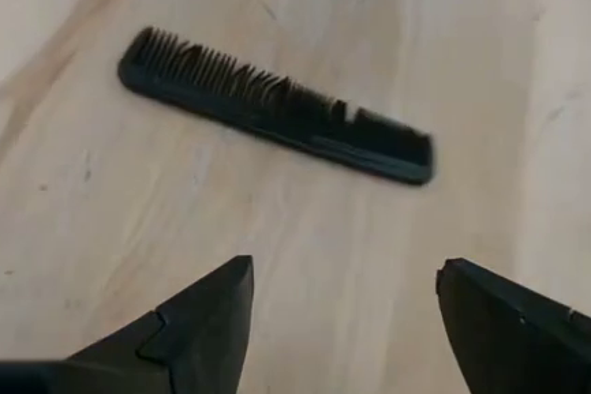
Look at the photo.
<question>Where along the depth axis is the comb, counting from the camera, in meters?</question>
<answer>About 0.178 m</answer>
<question>How long is the comb from one end to the other, in meters?</question>
<answer>About 0.131 m</answer>
